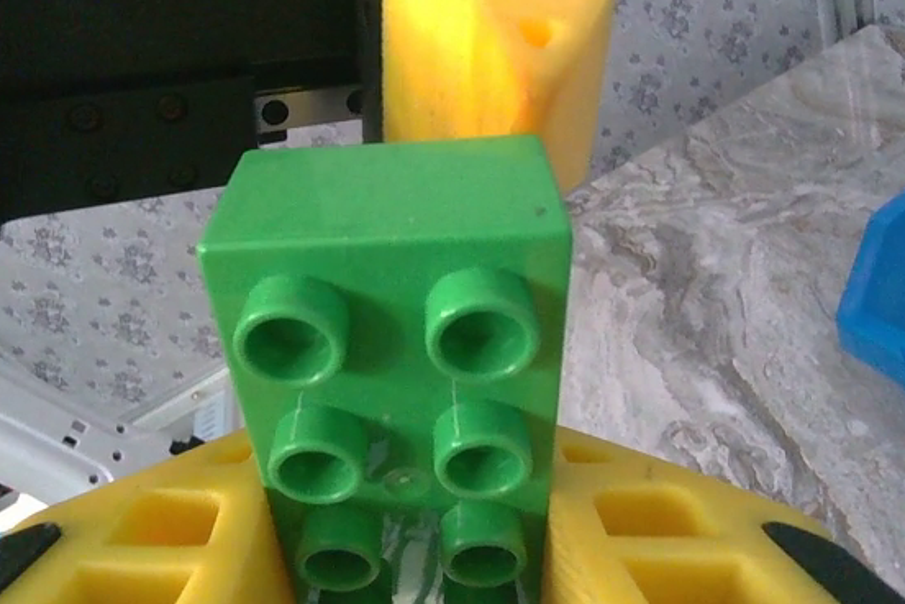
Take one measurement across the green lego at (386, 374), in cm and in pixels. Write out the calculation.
Physical span ≈ 3.1 cm
Edges: (234, 380), (559, 369)
Apparent span = √((559 − 234)² + (380 − 369)²) = 325 px
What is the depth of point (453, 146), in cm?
6.5
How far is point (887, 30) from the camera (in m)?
0.66
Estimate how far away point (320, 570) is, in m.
0.07
